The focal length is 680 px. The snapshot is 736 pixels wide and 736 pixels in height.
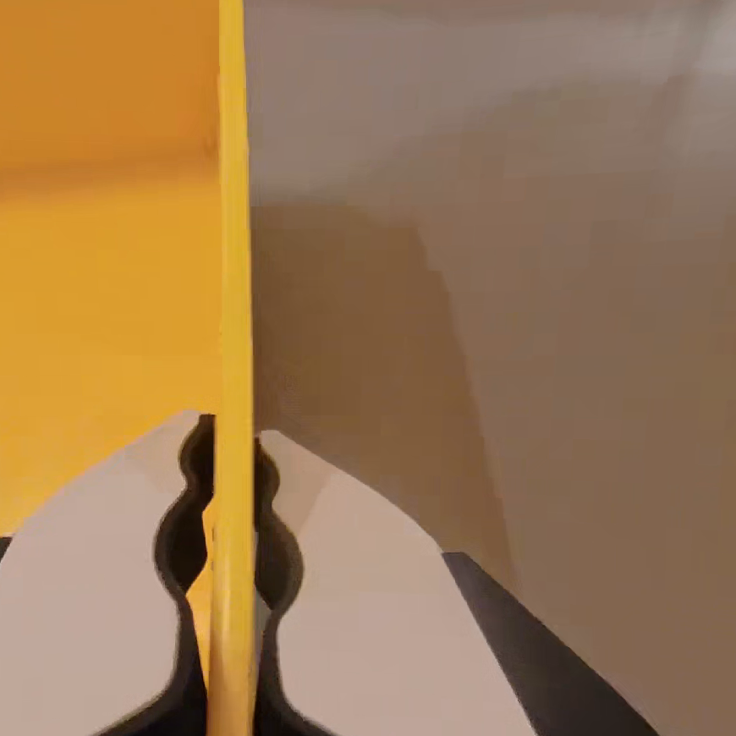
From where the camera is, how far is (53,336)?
244 mm

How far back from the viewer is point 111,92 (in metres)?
0.284

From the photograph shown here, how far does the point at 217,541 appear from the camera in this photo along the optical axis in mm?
101

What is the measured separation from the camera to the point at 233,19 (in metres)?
0.185

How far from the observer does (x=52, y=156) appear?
0.970 feet

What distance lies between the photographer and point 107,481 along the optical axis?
0.327ft

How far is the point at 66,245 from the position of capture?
0.274 metres

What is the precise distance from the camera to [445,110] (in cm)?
37.3

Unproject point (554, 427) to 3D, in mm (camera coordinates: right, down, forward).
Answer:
(61, 24, 255)

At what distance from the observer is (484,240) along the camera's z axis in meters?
0.314

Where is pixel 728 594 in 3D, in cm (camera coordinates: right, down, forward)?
(10.5, 7.1, 22.0)
